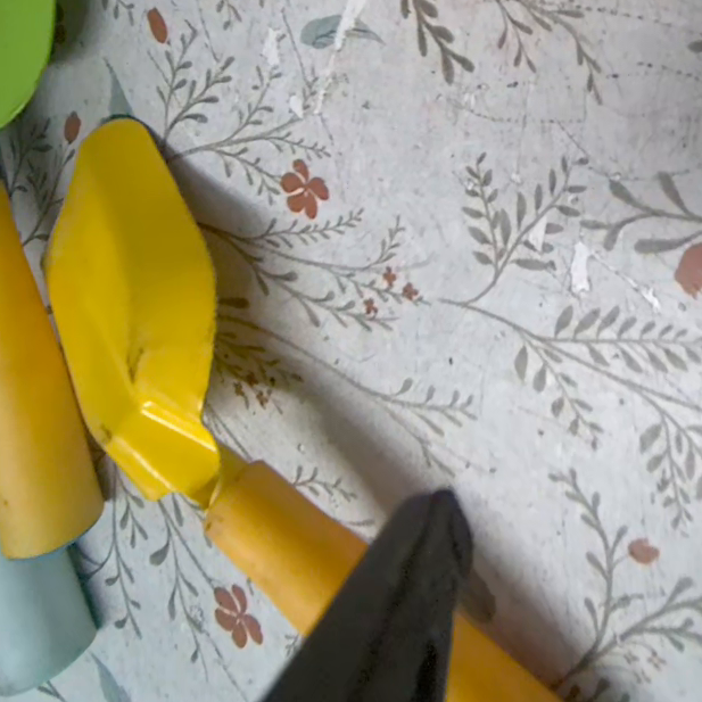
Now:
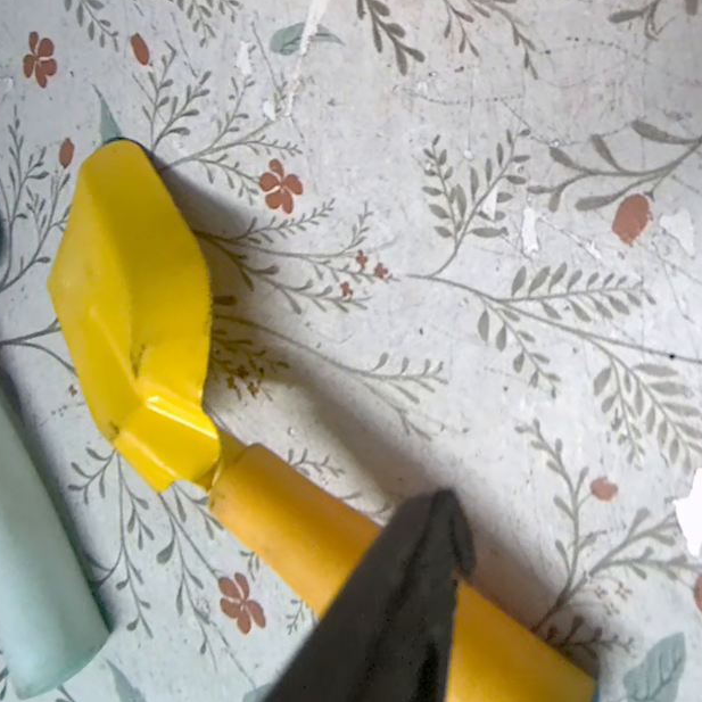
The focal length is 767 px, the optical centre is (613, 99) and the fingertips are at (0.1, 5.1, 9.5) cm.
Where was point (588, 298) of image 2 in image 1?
[641, 348]
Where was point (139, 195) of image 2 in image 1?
[144, 182]
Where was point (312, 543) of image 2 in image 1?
[314, 576]
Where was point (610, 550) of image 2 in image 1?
[645, 616]
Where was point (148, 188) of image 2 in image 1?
[154, 176]
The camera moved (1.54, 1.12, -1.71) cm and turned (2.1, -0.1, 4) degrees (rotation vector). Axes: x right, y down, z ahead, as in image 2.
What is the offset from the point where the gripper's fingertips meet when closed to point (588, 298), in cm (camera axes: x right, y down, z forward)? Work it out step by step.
In image 1: (641, 348)
Lens distortion: small
Corrected for the turn = (641, 348) rotated by (-2.1, 0.1, -4) degrees = (661, 377)
Shift in y = 377 − 298 = 79 px
Pixels from centre = 377 − 99 = 278 px
Depth = (focal length × move down − pixels from centre × move ahead) ÷ shift = (767 × 1.12 − 278 × (-1.71)) ÷ 79 = (859.04 − (-475.38)) ÷ 79 = 1334.42 ÷ 79 = 16.9 cm
Right of the camera ≈ -0.5 cm
Down from the camera ≈ 4.1 cm
From the fingertips = (right, down, depth) − fingertips = (-0.5, 4.1, 16.9) − (0.1, 5.1, 9.5) = (-0.6, -1.0, 7.4) cm
Between the fingers? no
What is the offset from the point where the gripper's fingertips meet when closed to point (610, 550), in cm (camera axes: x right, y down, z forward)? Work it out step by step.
In image 1: (645, 616)
Lens distortion: small
Corrected for the turn = (645, 616) rotated by (-2.1, 0.1, -4) degrees = (685, 654)
Shift in y = 654 − 550 = 104 px
Pixels from centre = 654 − 99 = 555 px
Depth = (focal length × move down − pixels from centre × move ahead) ÷ shift = (767 × 1.12 − 555 × (-1.71)) ÷ 104 = (859.04 − (-949.05)) ÷ 104 = 1808.09 ÷ 104 = 17.4 cm
Right of the camera ≈ -0.1 cm
Down from the camera ≈ 9.5 cm
From the fingertips = (right, down, depth) − fingertips = (-0.1, 9.5, 17.4) − (0.1, 5.1, 9.5) = (-0.2, 4.4, 7.9) cm
Between the fingers? no
